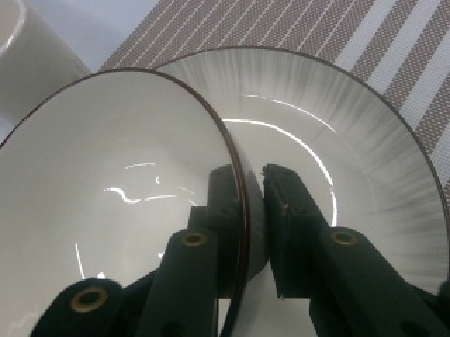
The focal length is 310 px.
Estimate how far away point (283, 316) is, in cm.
11.8
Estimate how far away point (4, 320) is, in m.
0.11
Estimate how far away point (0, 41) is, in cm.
18.7
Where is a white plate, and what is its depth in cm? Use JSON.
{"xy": [312, 122], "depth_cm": 15.8}
